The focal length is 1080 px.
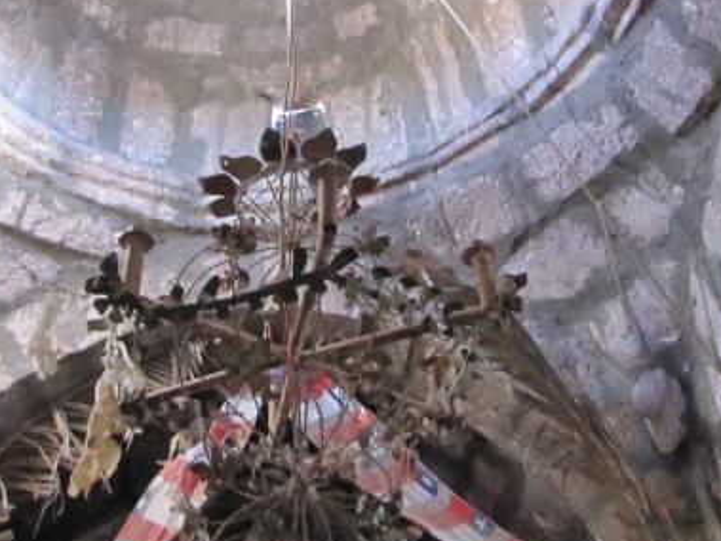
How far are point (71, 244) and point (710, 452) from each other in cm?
199

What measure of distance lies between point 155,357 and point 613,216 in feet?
4.69

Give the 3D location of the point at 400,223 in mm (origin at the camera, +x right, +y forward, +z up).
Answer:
(130, 3539, 153)

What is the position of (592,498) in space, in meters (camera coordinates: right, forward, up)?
(0.63, 3.00, -0.61)

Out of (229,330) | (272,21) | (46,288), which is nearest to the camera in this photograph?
(229,330)

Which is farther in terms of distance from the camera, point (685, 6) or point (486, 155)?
point (486, 155)

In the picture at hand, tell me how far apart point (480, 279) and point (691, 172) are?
1.11m

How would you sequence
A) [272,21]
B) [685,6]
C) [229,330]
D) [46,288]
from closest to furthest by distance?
1. [229,330]
2. [685,6]
3. [46,288]
4. [272,21]

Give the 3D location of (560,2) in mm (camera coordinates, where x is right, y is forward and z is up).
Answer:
(639, 3436, 855)

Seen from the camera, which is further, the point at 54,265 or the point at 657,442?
the point at 54,265

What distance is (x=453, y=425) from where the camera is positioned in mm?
2316

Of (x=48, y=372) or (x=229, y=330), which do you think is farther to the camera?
(x=48, y=372)

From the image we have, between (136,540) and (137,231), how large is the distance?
4.40ft

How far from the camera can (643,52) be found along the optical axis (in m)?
3.01

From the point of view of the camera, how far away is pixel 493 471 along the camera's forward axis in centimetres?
350

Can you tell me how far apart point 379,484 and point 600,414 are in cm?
64

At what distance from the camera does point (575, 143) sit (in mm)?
3203

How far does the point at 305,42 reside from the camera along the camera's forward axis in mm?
4105

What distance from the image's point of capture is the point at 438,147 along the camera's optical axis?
142 inches

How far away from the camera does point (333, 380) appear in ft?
7.91

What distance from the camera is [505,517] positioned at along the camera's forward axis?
351 cm

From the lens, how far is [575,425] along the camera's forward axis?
3.03 m

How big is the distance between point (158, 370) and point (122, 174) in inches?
27.8
